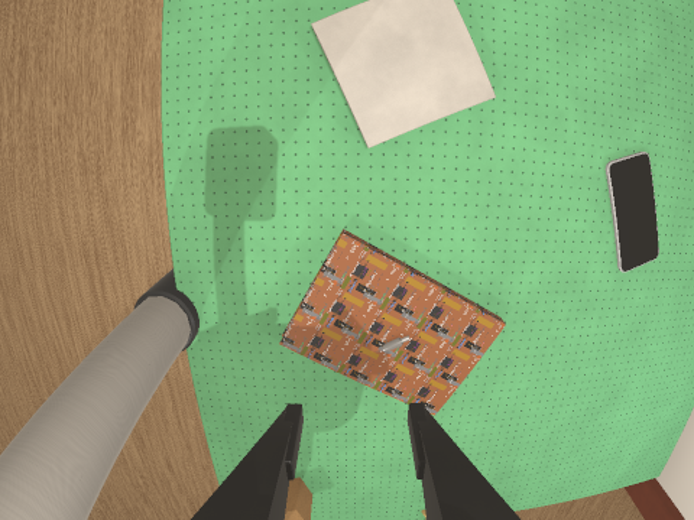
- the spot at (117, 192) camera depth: 122.8 centimetres
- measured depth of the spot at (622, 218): 45.5 centimetres
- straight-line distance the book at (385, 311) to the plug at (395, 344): 4.2 centimetres
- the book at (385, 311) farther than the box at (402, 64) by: 8.6 centimetres
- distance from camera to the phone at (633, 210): 45.1 centimetres
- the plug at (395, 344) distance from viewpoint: 48.1 centimetres
